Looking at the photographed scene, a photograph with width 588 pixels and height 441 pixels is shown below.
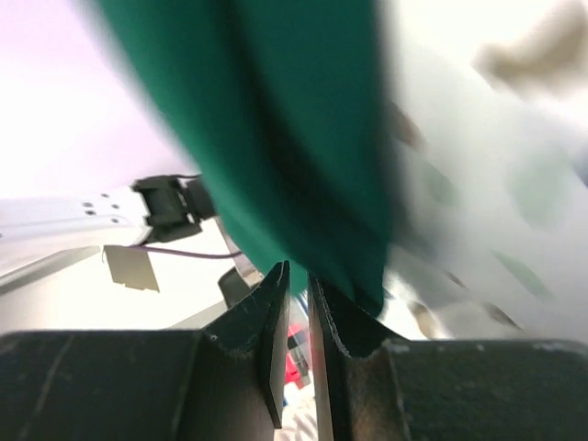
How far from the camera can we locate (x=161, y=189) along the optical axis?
1.516 feet

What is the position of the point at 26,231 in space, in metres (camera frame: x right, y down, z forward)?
(-0.265, 0.005, 0.343)

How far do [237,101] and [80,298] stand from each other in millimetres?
2411

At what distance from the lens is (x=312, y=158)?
0.410ft

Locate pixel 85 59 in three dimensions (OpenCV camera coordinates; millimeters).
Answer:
(-348, -270, 577)

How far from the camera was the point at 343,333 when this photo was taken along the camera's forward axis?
0.261 ft

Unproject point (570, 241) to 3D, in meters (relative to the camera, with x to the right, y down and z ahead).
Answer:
(0.047, 0.003, 0.063)

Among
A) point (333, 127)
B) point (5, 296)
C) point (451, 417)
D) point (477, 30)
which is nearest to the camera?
point (451, 417)

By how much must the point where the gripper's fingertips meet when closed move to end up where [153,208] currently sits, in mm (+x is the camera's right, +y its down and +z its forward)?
(-181, -40, 296)

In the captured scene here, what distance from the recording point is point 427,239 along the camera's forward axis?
0.355ft

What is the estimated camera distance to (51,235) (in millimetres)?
360

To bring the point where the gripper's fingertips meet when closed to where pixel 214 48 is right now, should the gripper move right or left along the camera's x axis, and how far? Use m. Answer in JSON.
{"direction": "left", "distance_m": 0.024}

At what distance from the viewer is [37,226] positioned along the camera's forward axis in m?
0.351

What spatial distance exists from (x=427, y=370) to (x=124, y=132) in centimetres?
78.3

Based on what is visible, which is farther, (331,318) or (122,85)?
(122,85)

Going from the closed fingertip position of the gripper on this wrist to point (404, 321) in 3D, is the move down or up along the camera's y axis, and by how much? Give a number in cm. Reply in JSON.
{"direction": "down", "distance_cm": 2.3}

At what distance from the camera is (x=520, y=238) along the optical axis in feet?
0.241

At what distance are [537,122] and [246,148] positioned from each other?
3.45 inches

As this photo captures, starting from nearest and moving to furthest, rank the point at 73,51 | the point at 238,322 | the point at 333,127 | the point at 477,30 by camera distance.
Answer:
1. the point at 477,30
2. the point at 238,322
3. the point at 333,127
4. the point at 73,51

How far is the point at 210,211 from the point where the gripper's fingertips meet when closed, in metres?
0.370

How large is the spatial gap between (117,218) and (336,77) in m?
0.379

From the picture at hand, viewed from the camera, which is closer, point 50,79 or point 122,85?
point 50,79

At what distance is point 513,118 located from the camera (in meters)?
0.063

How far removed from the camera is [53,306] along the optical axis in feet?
6.818

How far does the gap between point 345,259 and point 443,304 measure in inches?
1.67

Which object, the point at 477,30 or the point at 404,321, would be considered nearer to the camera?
the point at 477,30

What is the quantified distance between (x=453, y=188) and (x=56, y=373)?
83 millimetres
